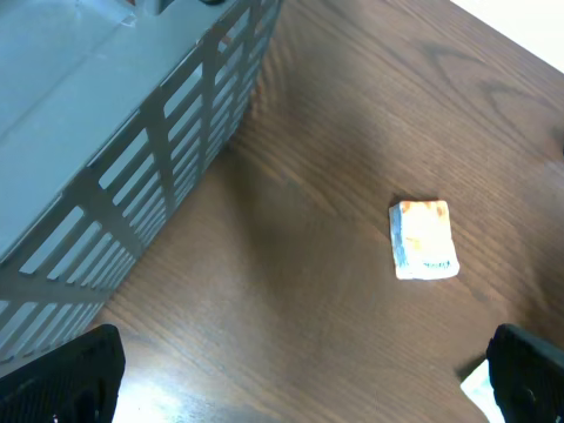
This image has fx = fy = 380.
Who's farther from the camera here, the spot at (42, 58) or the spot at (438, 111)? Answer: spot at (438, 111)
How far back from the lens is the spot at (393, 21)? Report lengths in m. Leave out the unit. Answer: 0.463
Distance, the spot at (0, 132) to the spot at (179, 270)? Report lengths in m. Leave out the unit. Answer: 0.189
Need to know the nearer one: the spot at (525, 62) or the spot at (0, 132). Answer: spot at (0, 132)
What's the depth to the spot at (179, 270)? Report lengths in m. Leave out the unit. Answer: 0.340
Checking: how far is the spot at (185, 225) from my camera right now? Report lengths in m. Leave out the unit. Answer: 0.351
